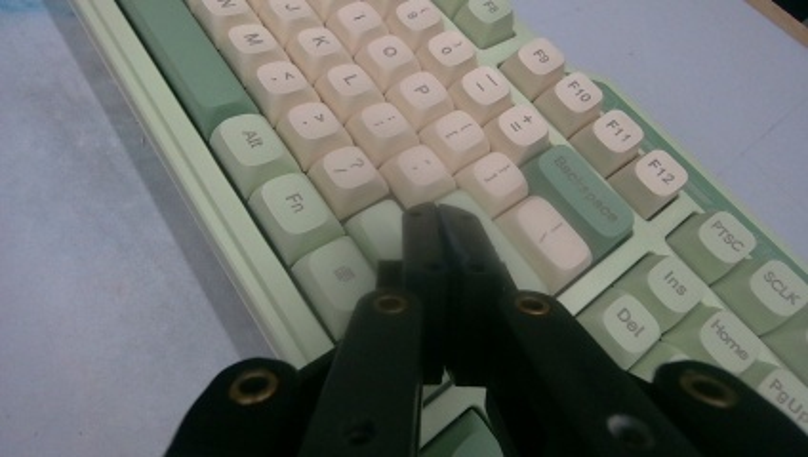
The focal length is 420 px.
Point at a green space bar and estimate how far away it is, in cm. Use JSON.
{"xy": [206, 86], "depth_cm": 12.1}
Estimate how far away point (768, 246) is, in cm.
13.8
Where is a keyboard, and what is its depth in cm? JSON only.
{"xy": [334, 111], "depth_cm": 12.9}
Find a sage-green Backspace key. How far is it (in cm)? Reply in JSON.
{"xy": [565, 181], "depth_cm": 12.6}
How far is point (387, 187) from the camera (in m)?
0.12
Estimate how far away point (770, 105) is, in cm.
24.0
